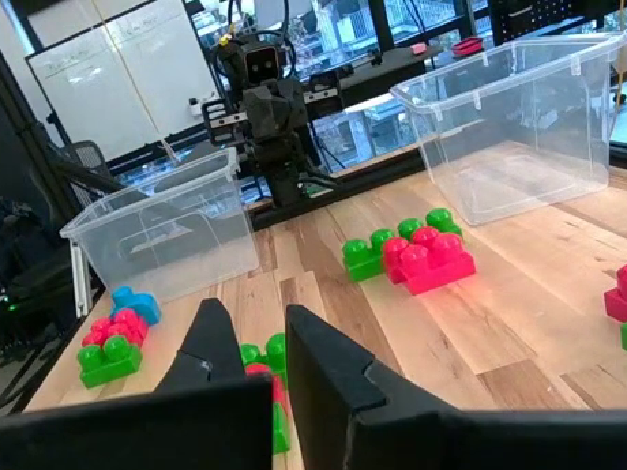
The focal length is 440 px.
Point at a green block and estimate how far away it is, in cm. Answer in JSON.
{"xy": [109, 363], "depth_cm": 47.9}
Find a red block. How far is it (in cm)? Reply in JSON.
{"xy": [427, 263], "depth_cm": 41.2}
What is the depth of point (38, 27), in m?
3.28
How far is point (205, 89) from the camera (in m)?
3.21
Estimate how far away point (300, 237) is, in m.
0.67
